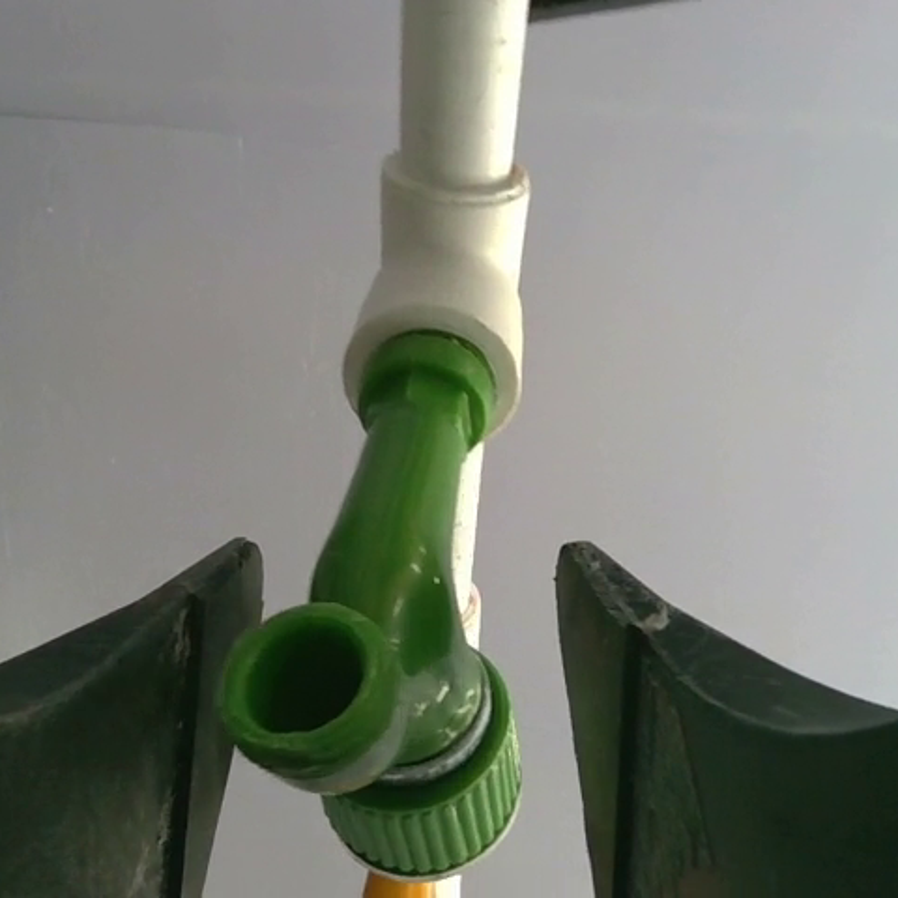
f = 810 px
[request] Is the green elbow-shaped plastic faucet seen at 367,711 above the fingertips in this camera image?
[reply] no
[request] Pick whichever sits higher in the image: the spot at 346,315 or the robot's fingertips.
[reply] the spot at 346,315
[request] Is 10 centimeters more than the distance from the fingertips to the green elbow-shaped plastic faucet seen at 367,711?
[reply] yes
